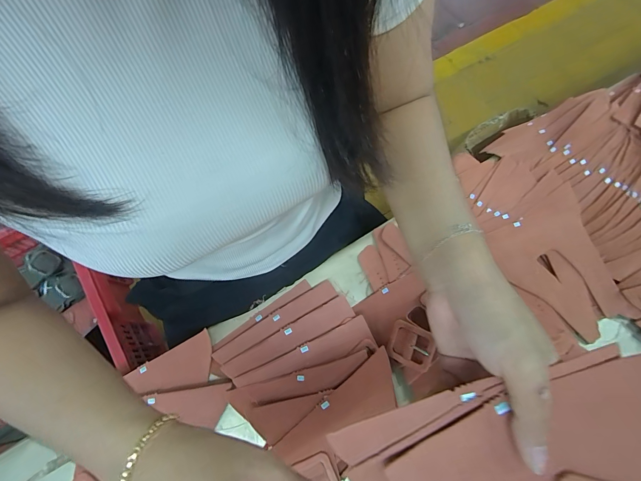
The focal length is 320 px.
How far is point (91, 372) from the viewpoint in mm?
237

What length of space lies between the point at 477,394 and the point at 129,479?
215mm

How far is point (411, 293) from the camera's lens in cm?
39.0

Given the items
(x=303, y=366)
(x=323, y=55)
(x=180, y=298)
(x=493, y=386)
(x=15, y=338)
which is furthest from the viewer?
(x=180, y=298)

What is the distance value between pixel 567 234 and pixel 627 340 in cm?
15.4

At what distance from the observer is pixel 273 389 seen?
363 mm

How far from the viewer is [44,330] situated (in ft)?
0.810

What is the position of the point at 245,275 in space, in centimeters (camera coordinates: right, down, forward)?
(-8.6, 4.1, 36.9)

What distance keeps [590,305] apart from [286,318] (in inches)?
15.25

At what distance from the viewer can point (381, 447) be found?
0.195 meters

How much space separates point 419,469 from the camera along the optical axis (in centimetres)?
18.9

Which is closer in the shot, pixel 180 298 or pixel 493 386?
pixel 493 386

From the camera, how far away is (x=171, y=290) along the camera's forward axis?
0.394m

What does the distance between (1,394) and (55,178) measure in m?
0.175

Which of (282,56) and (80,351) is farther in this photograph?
(80,351)

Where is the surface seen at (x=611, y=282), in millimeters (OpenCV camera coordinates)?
(368, 53, 403)

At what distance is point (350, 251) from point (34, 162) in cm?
34.2

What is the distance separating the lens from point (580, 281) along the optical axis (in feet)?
1.339

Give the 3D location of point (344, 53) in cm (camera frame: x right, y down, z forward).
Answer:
(1.1, -8.9, 15.2)

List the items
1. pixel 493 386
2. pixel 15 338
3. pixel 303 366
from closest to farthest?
pixel 493 386, pixel 15 338, pixel 303 366

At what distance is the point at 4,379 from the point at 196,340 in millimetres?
189

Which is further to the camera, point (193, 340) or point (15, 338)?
point (193, 340)

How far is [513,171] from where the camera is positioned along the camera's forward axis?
46.3 cm
